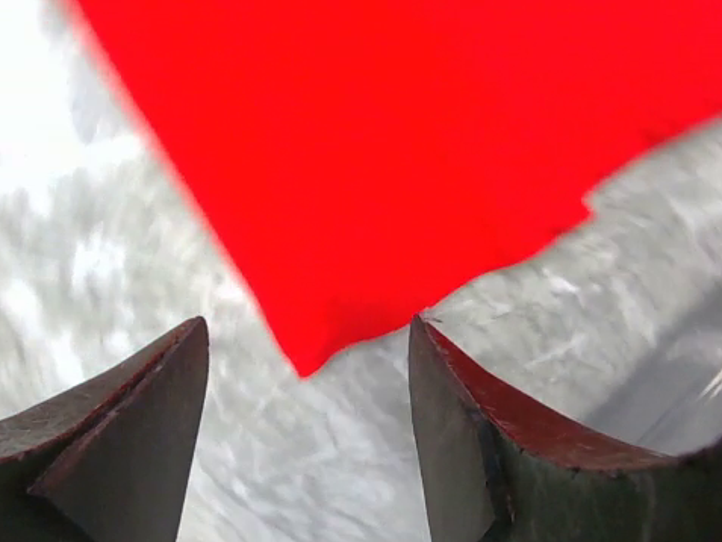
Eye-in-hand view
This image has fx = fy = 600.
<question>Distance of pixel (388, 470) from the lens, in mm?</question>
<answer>262</answer>
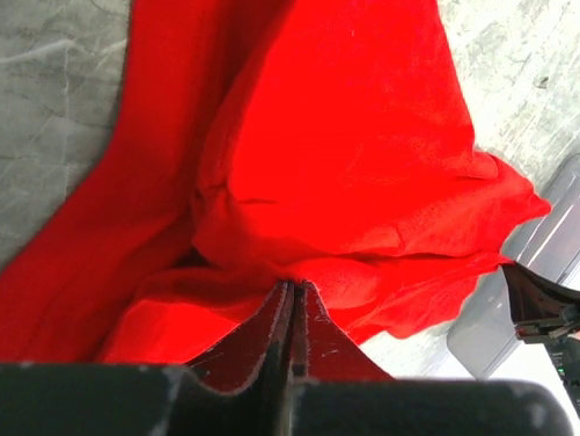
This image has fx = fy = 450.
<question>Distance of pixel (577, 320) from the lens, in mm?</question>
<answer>484</answer>
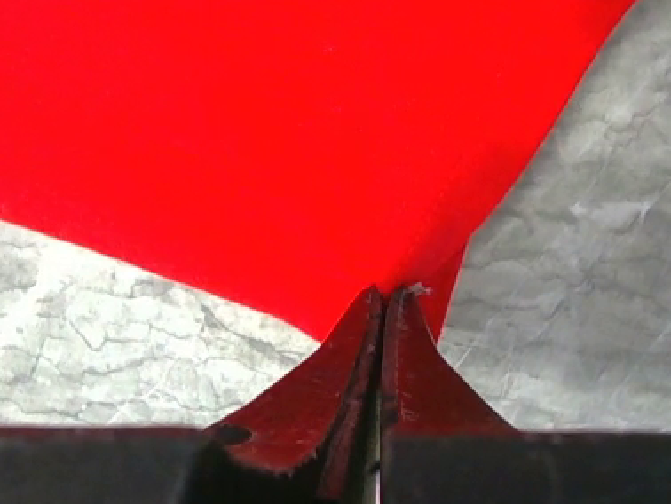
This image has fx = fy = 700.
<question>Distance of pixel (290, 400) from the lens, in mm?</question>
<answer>90</answer>
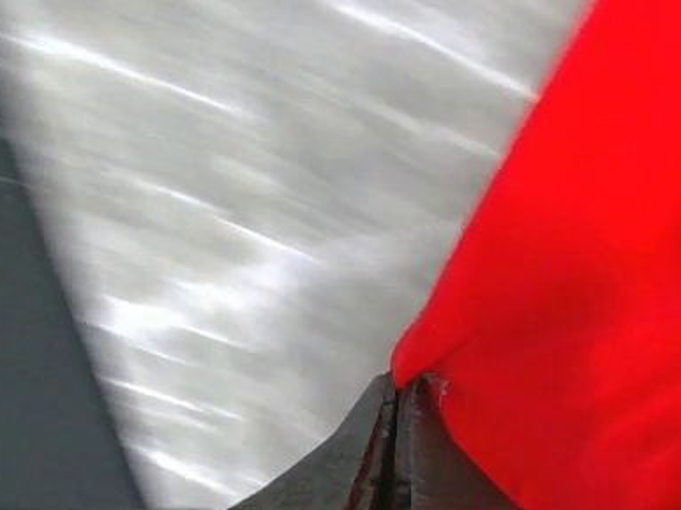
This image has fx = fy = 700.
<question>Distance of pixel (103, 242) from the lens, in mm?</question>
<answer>182</answer>
